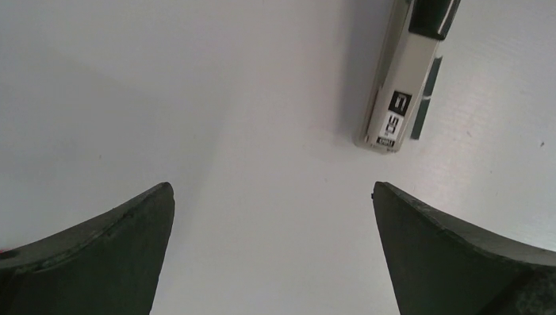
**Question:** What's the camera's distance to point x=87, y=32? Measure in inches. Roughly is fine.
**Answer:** The depth is 11 in.

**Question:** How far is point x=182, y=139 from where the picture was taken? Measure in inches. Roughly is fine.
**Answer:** 11 in, roughly.

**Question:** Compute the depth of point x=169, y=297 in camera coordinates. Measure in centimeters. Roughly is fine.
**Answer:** It's roughly 28 cm from the lens.

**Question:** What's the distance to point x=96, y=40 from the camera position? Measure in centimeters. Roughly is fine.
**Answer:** Its depth is about 27 cm.

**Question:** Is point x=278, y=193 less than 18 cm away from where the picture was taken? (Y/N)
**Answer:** N

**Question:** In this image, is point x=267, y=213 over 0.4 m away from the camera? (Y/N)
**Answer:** N

